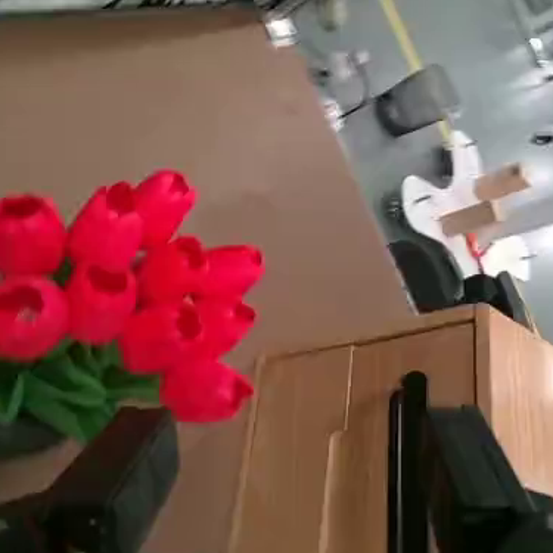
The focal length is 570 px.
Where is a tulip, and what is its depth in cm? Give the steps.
Position in the image: (22, 224)
Edges: (25, 195), (25, 273)
Apparent size = 273 - 195 = 78 px
Actual size ~ 3.5 cm
Depth = focal length * actual size / apparent size = 570 * 3.5 / 78 = 25.6 cm
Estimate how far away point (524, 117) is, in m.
4.03
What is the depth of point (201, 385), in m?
0.28
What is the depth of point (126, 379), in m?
0.29
